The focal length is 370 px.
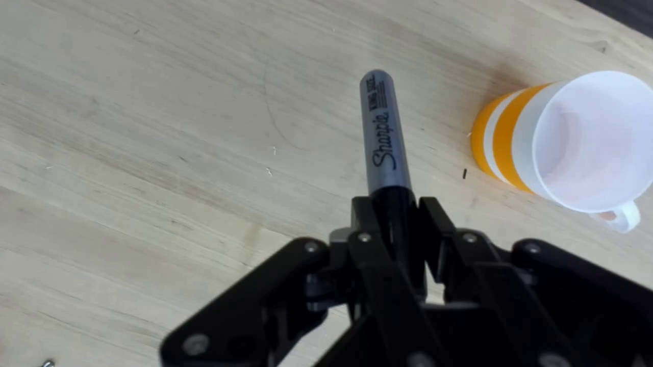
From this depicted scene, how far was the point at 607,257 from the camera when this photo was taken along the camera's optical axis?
11.42 inches

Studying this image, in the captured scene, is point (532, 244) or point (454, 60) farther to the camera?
point (454, 60)

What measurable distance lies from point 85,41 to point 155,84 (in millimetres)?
52

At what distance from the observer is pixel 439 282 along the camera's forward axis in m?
0.145

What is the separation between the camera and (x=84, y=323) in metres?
0.278

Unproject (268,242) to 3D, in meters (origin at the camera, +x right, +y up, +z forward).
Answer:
(-0.045, -0.043, 0.276)

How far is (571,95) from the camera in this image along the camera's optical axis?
0.235 meters

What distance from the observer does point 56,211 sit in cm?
26.6

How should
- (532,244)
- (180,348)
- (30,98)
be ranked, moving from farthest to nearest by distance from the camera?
(30,98) → (532,244) → (180,348)

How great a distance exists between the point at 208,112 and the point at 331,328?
18.5 centimetres

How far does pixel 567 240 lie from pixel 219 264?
0.866ft

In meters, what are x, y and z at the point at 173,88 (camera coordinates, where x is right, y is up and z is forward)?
(-0.107, 0.066, 0.258)

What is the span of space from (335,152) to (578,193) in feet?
0.502

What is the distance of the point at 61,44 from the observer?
251 millimetres

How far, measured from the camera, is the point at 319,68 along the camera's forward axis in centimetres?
26.0

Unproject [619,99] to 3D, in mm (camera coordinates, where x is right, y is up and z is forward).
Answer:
(158, 47, 204)

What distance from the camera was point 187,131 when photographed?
26.2cm

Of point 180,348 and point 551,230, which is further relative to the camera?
point 551,230

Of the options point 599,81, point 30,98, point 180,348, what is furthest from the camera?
point 30,98

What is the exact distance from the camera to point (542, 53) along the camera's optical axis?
0.266 meters

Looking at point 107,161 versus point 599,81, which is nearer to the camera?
point 599,81

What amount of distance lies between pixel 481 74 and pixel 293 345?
0.232 m

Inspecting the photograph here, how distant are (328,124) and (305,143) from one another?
2.1 centimetres
